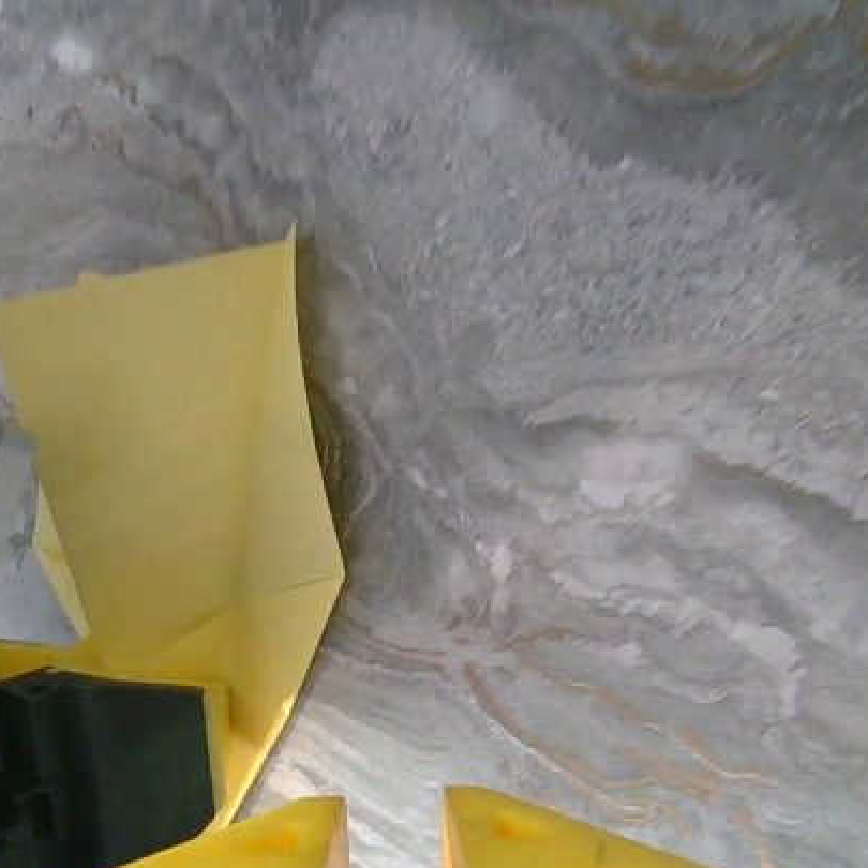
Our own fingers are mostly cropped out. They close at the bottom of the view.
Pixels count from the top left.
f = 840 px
Query: How far forward of the tool tip is the paper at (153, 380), along the tool axis (centimeters)?
Result: 16.4
Query: in gripper frame, up/down to the paper (centimeters)? Positive means up.
Result: 0.5
Query: Which way is the paper from the gripper, left or right?
Result: left
